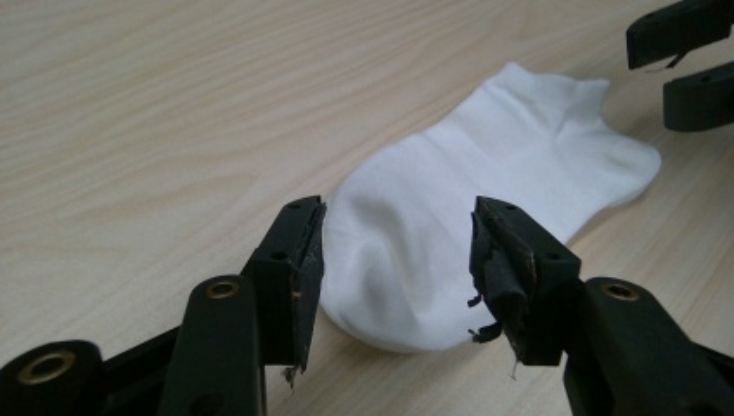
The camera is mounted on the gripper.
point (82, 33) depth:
19.4 cm.
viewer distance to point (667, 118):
15.7 cm.
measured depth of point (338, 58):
21.4 cm.
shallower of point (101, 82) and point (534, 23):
Point (101, 82).
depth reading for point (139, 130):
16.7 cm.
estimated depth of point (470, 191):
16.4 cm.
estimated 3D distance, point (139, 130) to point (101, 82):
3.8 cm.
